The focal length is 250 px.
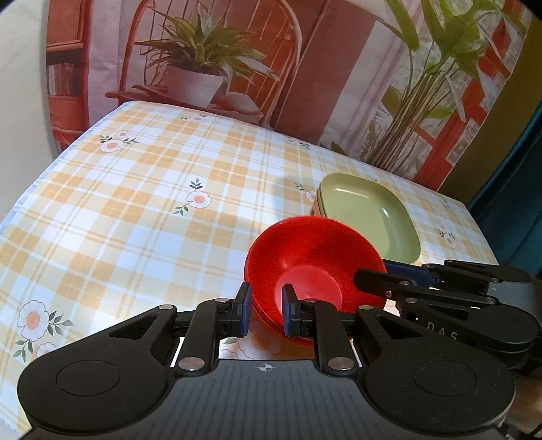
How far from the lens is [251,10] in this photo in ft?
1.193

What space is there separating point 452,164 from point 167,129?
2.217 feet

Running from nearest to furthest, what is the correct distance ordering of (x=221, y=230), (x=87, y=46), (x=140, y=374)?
(x=140, y=374) → (x=221, y=230) → (x=87, y=46)

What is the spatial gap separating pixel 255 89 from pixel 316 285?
44.2 centimetres

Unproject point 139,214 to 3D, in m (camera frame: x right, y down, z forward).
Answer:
(-0.138, -0.007, 0.242)

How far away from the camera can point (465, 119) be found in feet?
1.478

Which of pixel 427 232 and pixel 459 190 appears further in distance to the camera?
pixel 459 190

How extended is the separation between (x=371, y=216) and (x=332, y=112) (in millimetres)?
288

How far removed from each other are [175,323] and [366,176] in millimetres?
447

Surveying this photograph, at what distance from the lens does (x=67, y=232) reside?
19.4 cm

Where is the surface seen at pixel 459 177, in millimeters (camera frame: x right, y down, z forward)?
(544, -127, 575)

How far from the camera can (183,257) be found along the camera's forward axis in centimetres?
22.4

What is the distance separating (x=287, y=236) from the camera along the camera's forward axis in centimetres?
20.4

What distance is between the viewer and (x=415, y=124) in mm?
492

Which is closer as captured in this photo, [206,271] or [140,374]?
[140,374]

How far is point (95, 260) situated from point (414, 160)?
657mm

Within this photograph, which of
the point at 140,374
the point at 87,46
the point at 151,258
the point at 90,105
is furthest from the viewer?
the point at 90,105

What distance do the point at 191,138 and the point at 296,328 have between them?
34.9 cm

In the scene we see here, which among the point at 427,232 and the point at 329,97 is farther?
the point at 329,97

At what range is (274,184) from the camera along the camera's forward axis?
34.2cm

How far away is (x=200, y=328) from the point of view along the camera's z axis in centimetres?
7.5

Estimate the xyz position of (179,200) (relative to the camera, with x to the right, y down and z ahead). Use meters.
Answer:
(-0.102, -0.022, 0.273)

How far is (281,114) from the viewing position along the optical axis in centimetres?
52.9
